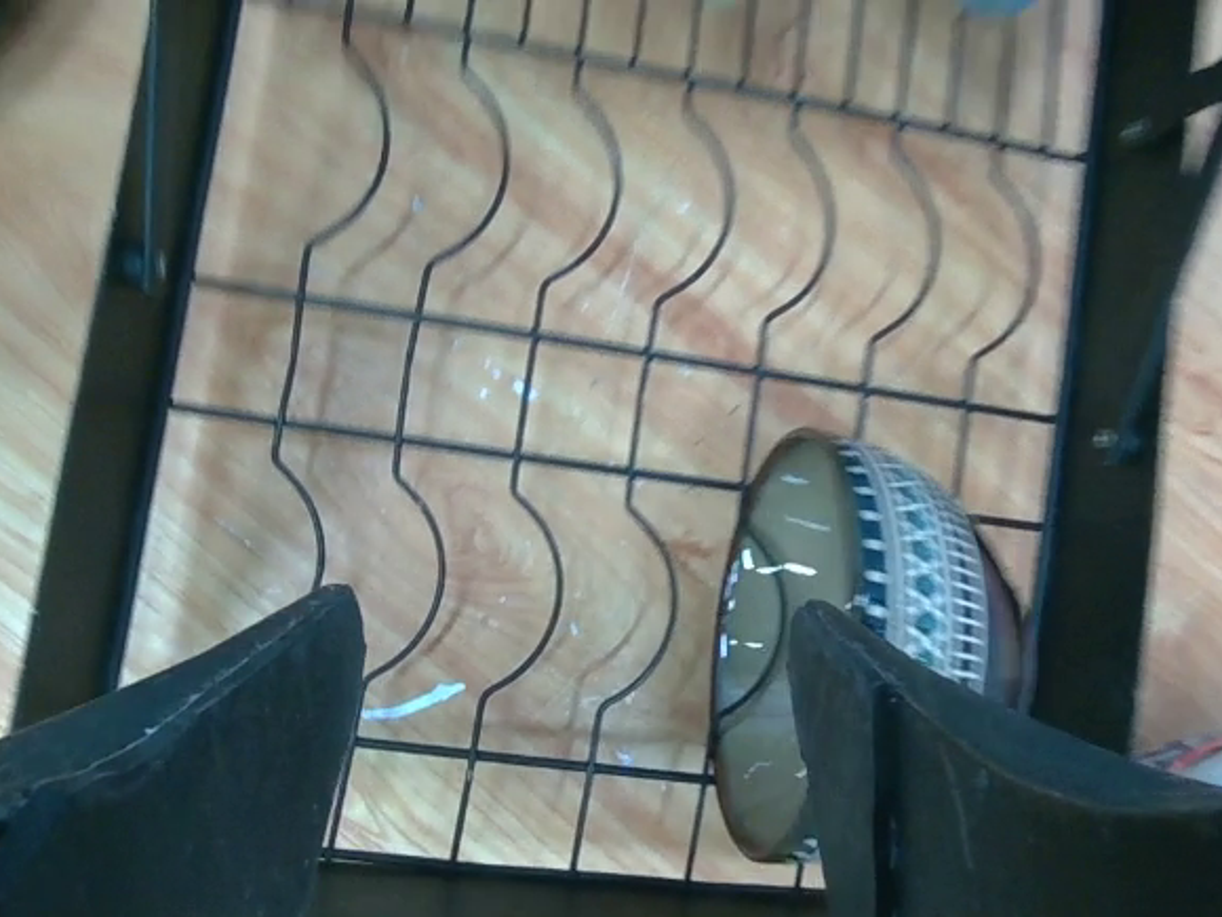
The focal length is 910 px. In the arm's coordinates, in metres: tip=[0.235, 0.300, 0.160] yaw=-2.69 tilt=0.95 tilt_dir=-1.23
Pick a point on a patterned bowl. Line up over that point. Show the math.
Patterned bowl: at (856, 536)
Where the gripper would land: (526, 584)
Error right in the image ≈ 0.066 m
Error up in the image ≈ 0.012 m
Image right, in the arm's axes = (cos(yaw), sin(yaw)) = (cos(-2.69), sin(-2.69)) = (-0.900, -0.436)
Image up, in the arm's axes = (-sin(yaw), cos(yaw)) = (0.436, -0.900)
Move = error right × image right + error up × image up = 0.066 × (-0.900, -0.436) + 0.012 × (0.436, -0.900) = (-0.054, -0.040) m
Goal = tip + move = (0.235, 0.300) + (-0.054, -0.040) = (0.181, 0.260) m
Length of the move = √((-0.054)² + (-0.040)²) = 0.067 m
Lined up already (within 0.02 m)? 0.067 ≥ 0.02, so no
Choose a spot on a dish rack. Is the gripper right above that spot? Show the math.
Dish rack: at (620, 232)
Where the gripper would land: (526, 584)
Error right in the image ≈ 0.031 m
Error up in the image ≈ 0.117 m
Image right, in the arm's axes = (cos(yaw), sin(yaw)) = (cos(-2.69), sin(-2.69)) = (-0.900, -0.436)
Image up, in the arm's axes = (-sin(yaw), cos(yaw)) = (0.436, -0.900)
Move = error right × image right + error up × image up = 0.031 × (-0.900, -0.436) + 0.117 × (0.436, -0.900) = (0.023, -0.119) m
Goal = tip + move = (0.235, 0.300) + (0.023, -0.119) = (0.258, 0.181) m
Length of the move = √(0.023² + (-0.119)²) = 0.121 m
Lined up (within 0.02 m)? 0.121 ≥ 0.02, so no
